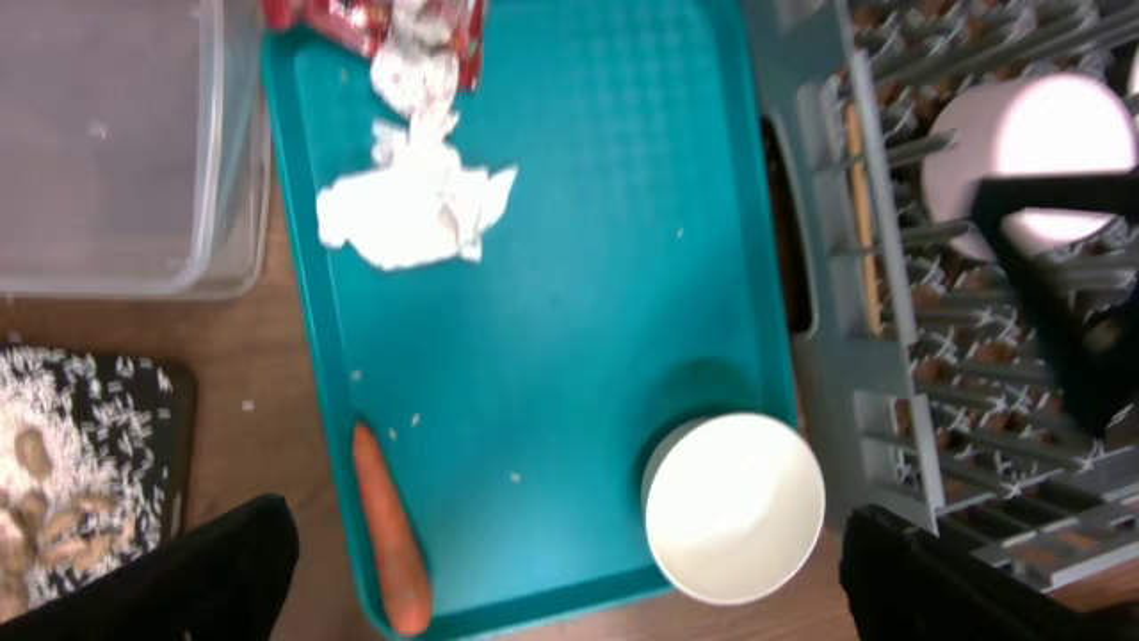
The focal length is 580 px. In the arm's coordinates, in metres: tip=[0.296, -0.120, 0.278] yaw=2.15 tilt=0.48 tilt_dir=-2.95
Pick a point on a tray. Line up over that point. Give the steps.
Tray: at (520, 364)
Where the gripper would land: (485, 368)
Offset right in the image ≈ 0.022 m
Offset up in the image ≈ 0.002 m
Image right, in the arm's axes = (cos(yaw), sin(yaw)) = (cos(2.15), sin(2.15)) = (-0.547, 0.837)
Image up, in the arm's axes = (-sin(yaw), cos(yaw)) = (-0.837, -0.547)
Move = offset right × image right + offset up × image up = 0.022 × (-0.547, 0.837) + 0.002 × (-0.837, -0.547) = (-0.014, 0.017) m
Target = tip + move = (0.296, -0.120) + (-0.014, 0.017) = (0.282, -0.103) m
Distance to move = √((-0.014)² + 0.017²) = 0.022 m
Lined up to begin with (within 0.02 m)? 0.022 ≥ 0.02, so no
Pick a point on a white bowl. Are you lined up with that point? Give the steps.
White bowl: at (734, 497)
Where the gripper would land: (485, 368)
Offset right in the image ≈ 0.151 m
Offset up in the image ≈ -0.078 m
Image right, in the arm's axes = (cos(yaw), sin(yaw)) = (cos(2.15), sin(2.15)) = (-0.547, 0.837)
Image up, in the arm's axes = (-sin(yaw), cos(yaw)) = (-0.837, -0.547)
Move = offset right × image right + offset up × image up = 0.151 × (-0.547, 0.837) + (-0.078) × (-0.837, -0.547) = (-0.017, 0.169) m
Target = tip + move = (0.296, -0.120) + (-0.017, 0.169) = (0.279, 0.049) m
Distance to move = √((-0.017)² + 0.169²) = 0.170 m
Lined up (within 0.02 m)? 0.170 ≥ 0.02, so no
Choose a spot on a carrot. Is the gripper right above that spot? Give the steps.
Carrot: at (404, 584)
Where the gripper would land: (485, 368)
Offset right in the image ≈ -0.049 m
Offset up in the image ≈ -0.127 m
Image right, in the arm's axes = (cos(yaw), sin(yaw)) = (cos(2.15), sin(2.15)) = (-0.547, 0.837)
Image up, in the arm's axes = (-sin(yaw), cos(yaw)) = (-0.837, -0.547)
Move = offset right × image right + offset up × image up = -0.049 × (-0.547, 0.837) + (-0.127) × (-0.837, -0.547) = (0.133, 0.028) m
Target = tip + move = (0.296, -0.120) + (0.133, 0.028) = (0.429, -0.092) m
Distance to move = √(0.133² + 0.028²) = 0.136 m
Lined up (within 0.02 m)? 0.136 ≥ 0.02, so no
